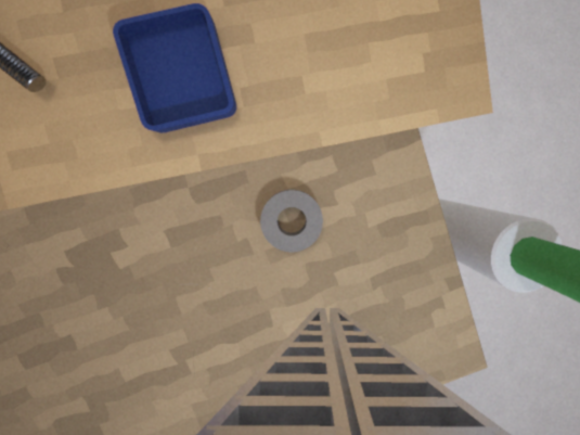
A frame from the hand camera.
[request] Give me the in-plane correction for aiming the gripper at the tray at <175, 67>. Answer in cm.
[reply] left: 15 centimetres; up: 16 centimetres
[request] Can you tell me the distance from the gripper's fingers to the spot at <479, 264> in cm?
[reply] 34 centimetres
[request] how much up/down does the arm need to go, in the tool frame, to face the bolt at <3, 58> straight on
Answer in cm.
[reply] up: 16 centimetres
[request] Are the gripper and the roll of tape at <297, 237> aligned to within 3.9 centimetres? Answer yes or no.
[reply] yes
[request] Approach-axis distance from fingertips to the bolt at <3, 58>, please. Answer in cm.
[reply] 20 centimetres
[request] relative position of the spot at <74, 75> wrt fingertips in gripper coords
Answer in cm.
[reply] left: 25 centimetres; up: 15 centimetres; forward: 23 centimetres
